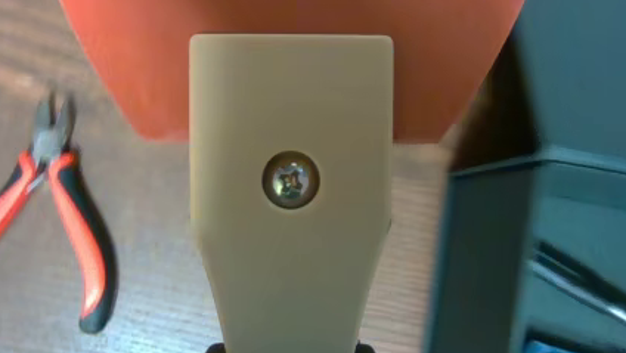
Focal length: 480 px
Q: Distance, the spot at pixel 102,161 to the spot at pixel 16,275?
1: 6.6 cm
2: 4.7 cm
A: 1: 6.6 cm
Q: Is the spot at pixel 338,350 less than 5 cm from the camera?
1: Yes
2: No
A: 2: No
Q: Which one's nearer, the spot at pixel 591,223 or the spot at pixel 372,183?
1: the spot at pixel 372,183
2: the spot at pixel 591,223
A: 1: the spot at pixel 372,183
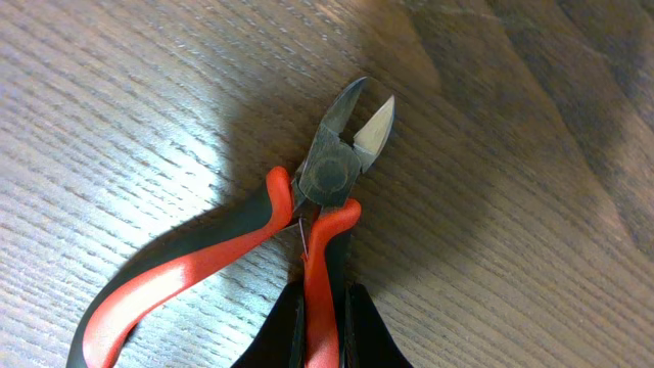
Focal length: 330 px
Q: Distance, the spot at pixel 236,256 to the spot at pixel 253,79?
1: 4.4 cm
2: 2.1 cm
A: 1: 4.4 cm
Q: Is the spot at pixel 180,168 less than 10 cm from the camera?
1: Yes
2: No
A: 1: Yes
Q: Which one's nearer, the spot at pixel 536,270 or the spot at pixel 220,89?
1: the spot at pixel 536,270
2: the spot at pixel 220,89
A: 2: the spot at pixel 220,89
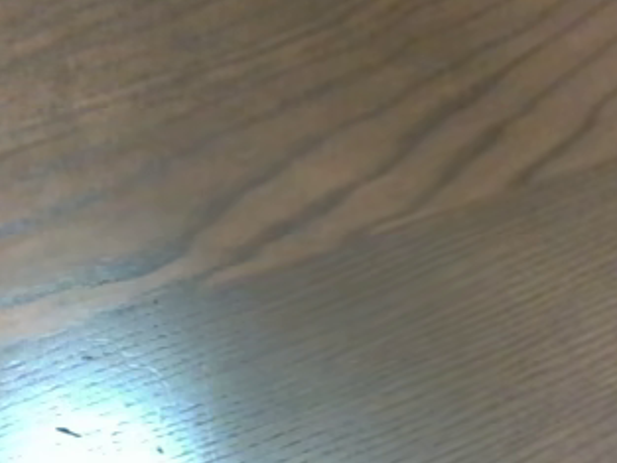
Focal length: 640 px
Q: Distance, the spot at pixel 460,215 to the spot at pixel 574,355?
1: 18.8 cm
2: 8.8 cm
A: 2: 8.8 cm
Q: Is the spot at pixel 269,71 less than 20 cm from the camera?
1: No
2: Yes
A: 1: No
